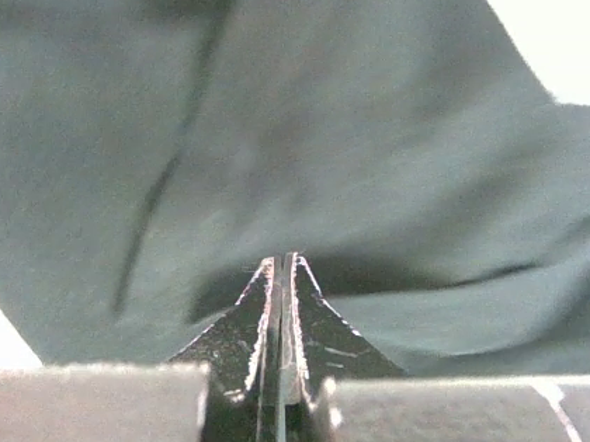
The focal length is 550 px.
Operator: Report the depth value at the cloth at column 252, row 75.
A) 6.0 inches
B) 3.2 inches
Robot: A
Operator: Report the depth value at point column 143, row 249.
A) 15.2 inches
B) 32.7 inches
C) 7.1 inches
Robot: C
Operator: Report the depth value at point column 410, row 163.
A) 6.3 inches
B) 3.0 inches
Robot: A
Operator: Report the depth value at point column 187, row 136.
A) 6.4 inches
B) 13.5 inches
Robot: A
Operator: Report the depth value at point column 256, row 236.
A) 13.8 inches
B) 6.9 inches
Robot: B
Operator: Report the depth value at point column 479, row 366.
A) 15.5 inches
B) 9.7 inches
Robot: B
